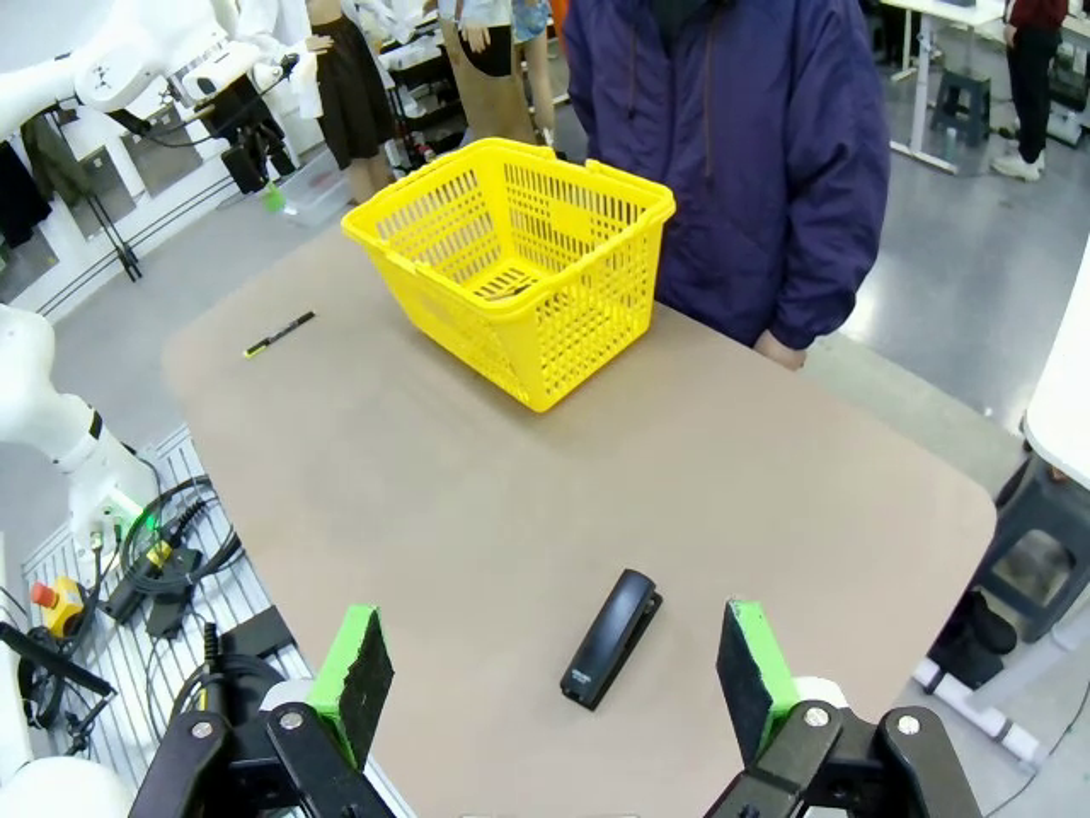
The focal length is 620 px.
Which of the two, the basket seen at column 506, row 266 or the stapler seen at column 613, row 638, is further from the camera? the basket
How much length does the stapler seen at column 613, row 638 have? 11.5 cm
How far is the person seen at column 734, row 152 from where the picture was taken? 61.7 cm
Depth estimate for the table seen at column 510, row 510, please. 62.8 cm
